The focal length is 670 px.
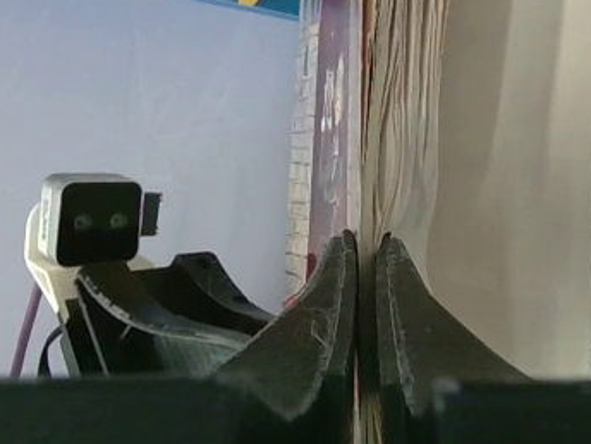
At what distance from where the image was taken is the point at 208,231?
727 mm

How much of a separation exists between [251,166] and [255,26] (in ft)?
0.479

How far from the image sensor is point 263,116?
71.6 centimetres

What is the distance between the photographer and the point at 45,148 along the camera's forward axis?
666 mm

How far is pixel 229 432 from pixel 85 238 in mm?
314

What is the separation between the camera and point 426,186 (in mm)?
149

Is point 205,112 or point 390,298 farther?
point 205,112

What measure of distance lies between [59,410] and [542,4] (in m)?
0.148

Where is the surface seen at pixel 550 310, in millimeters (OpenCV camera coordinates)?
(60, 21, 154)

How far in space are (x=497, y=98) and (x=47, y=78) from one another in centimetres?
58.0

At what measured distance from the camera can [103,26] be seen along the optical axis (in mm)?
654

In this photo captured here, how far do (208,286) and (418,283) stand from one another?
0.212 meters

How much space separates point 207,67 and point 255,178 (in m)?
0.126

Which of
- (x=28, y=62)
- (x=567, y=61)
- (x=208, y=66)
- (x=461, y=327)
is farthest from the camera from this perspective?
(x=208, y=66)

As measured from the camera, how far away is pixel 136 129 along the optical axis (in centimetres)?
68.5

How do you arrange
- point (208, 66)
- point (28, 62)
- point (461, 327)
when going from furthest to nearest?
point (208, 66) > point (28, 62) > point (461, 327)

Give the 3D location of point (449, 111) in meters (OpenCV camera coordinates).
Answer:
(0.037, -0.026, 0.155)

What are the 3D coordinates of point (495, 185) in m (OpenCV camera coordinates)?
(0.048, -0.009, 0.156)

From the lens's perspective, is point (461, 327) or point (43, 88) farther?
point (43, 88)

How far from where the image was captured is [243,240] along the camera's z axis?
73.9 centimetres

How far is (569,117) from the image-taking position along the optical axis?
0.152 metres

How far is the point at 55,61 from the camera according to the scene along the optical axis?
0.650 meters

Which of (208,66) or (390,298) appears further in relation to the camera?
(208,66)
